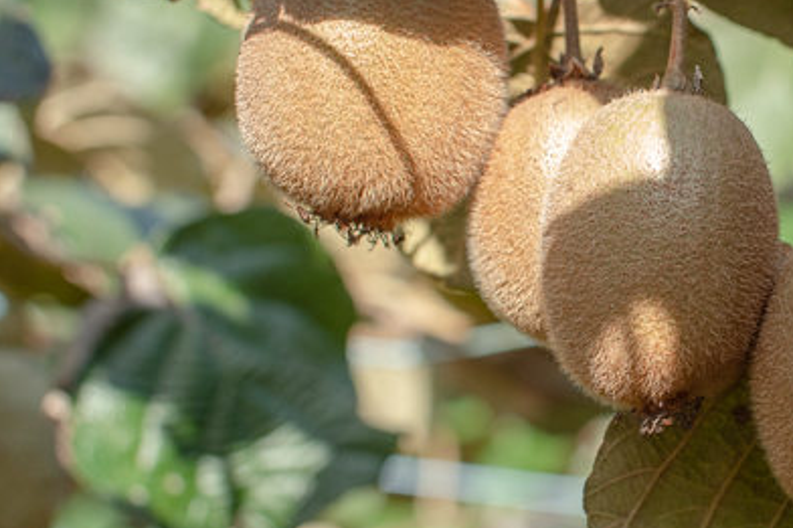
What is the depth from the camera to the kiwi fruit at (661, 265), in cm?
71.1
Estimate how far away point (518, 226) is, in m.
0.753
